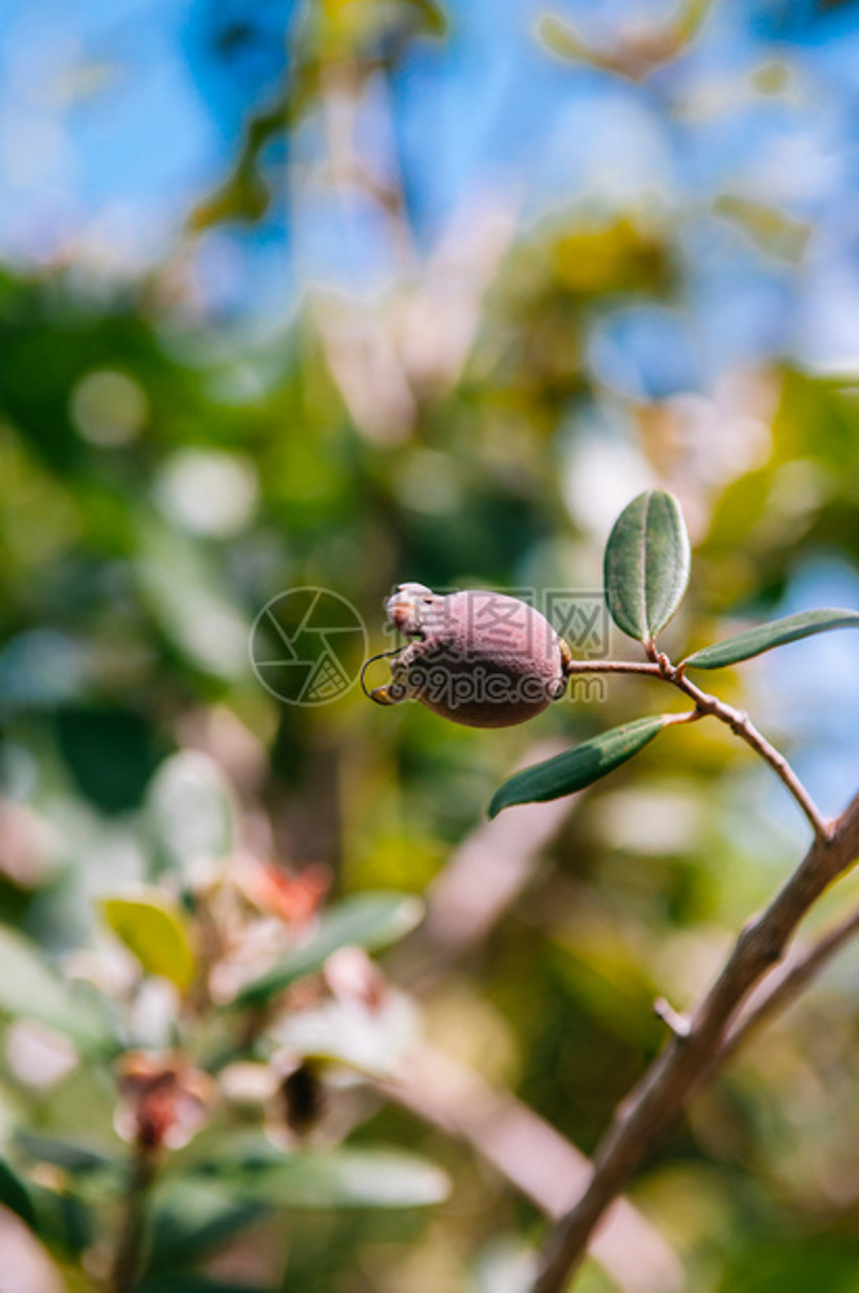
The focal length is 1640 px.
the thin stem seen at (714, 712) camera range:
16 cm.
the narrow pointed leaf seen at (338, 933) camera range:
21 cm.
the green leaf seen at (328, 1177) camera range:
21 cm.
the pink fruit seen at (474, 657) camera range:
16 cm.
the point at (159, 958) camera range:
22 cm.
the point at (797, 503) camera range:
32 cm.
